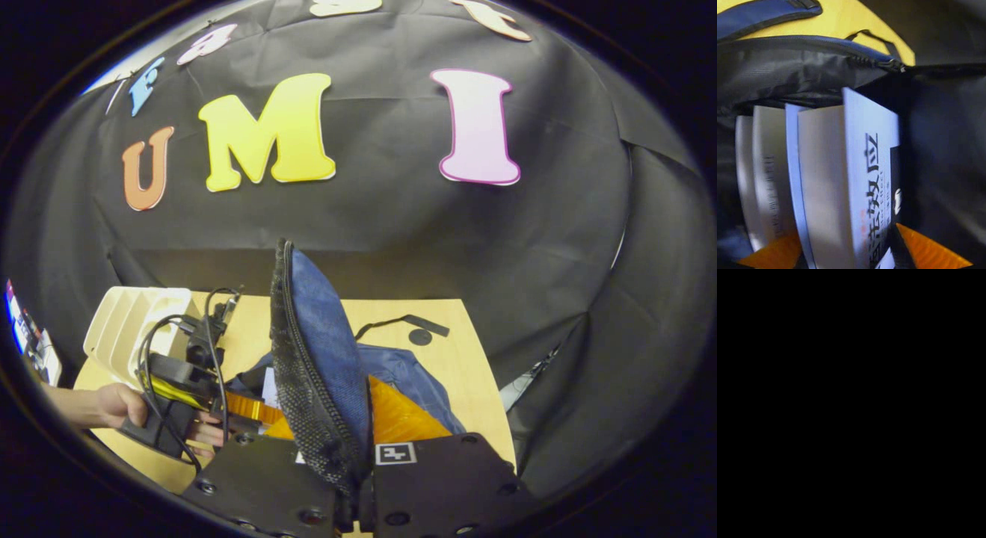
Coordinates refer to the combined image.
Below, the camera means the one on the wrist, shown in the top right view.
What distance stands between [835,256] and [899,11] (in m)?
0.452

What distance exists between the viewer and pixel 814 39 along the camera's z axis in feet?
0.368

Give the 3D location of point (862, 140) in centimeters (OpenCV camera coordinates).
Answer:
(0.5, 0.3, 8.1)

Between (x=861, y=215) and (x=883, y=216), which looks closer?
(x=861, y=215)

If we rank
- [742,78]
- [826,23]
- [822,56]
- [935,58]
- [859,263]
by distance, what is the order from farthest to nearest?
[935,58] > [826,23] > [822,56] > [742,78] > [859,263]

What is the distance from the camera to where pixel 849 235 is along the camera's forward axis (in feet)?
0.229

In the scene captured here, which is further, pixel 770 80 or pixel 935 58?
pixel 935 58

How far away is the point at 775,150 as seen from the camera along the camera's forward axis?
0.370 ft

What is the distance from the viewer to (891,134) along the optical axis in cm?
12.4

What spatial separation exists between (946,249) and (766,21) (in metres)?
0.277

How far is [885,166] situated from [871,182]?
25 millimetres

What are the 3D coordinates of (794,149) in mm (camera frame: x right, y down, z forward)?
(-25, 7, 79)

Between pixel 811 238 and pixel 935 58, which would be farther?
pixel 935 58

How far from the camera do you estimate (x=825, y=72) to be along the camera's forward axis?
126mm

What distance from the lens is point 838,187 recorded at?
72mm

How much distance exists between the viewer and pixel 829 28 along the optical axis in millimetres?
237

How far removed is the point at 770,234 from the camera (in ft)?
0.329

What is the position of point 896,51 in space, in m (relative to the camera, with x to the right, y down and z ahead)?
(0.097, -0.212, 0.373)

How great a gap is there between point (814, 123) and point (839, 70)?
72mm

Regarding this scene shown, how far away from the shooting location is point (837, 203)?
72 mm

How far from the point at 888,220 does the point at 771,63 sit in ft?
0.460

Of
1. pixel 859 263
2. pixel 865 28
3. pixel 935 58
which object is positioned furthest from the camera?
pixel 935 58

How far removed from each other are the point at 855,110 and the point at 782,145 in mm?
65
